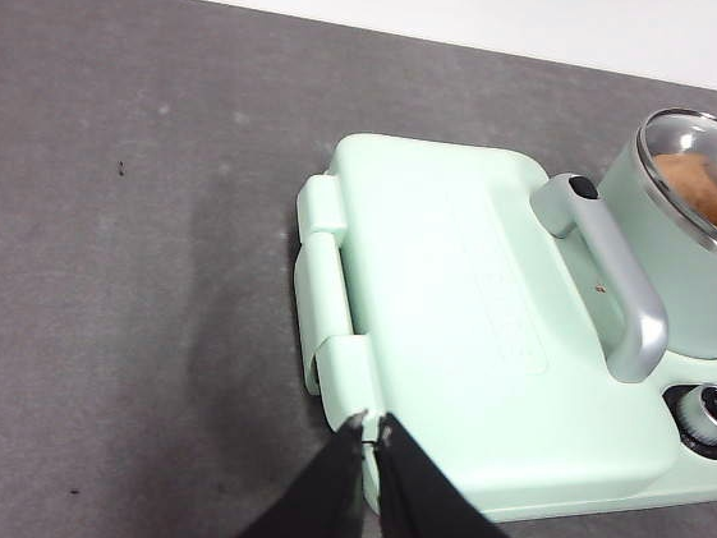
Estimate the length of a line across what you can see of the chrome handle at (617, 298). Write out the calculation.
Actual size ≈ 13.5 cm
Opposite edges: (559, 175), (651, 369)
Size in pixels = √((651 - 559)² + (369 - 175)²) = 215 px
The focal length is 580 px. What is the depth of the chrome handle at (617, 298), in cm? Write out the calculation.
Distance from the camera = focal length × actual size / size in pixels = 580 × 13.5 / 215 = 36.4 cm
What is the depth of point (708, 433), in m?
0.346
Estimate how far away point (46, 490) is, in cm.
29.4
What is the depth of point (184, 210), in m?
0.433
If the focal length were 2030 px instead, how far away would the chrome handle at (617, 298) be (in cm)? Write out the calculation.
Distance from the camera = focal length × actual size / size in pixels = 2030 × 13.5 / 215 = 127.5 cm
